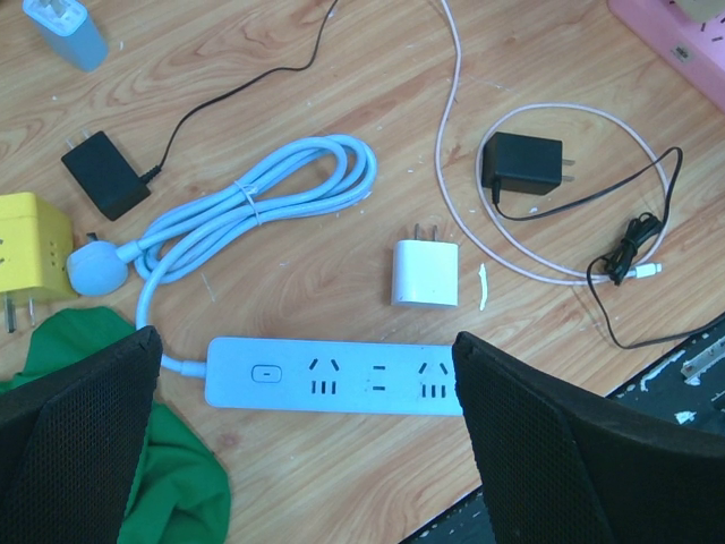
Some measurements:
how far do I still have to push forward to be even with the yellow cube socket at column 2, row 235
11.5 centimeters
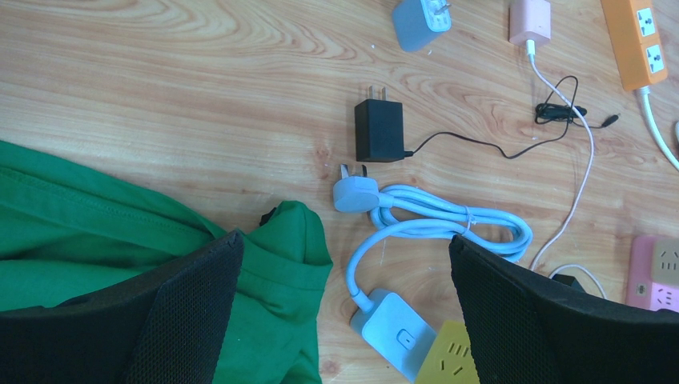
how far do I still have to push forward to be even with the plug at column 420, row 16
22.2 centimeters
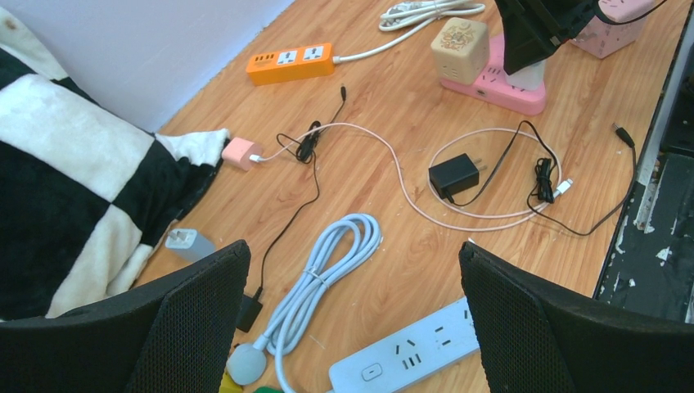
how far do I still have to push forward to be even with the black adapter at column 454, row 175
20.3 centimeters
